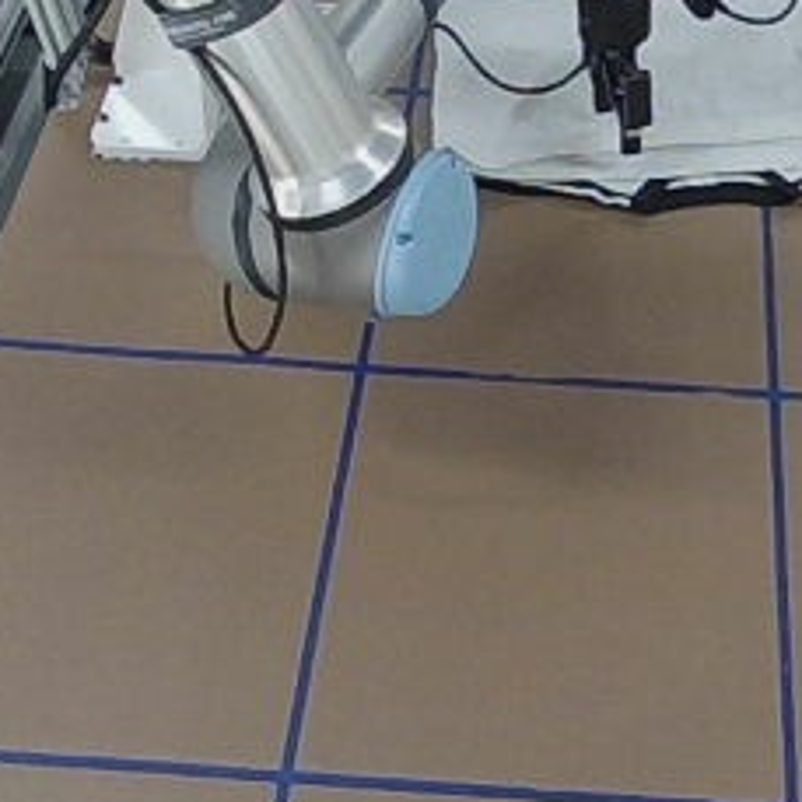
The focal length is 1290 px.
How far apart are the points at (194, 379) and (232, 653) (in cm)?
29.6
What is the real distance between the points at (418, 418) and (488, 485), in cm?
10.1
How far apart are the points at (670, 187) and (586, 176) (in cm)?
9.1
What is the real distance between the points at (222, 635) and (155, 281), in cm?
41.3
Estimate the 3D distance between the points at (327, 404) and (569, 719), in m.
0.387
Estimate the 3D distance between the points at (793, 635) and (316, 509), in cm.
43.4
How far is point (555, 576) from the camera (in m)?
1.125
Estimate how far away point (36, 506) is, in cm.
116.8
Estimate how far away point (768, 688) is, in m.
1.066
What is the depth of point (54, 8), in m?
1.382
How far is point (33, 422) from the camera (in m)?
1.219
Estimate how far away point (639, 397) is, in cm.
123.7
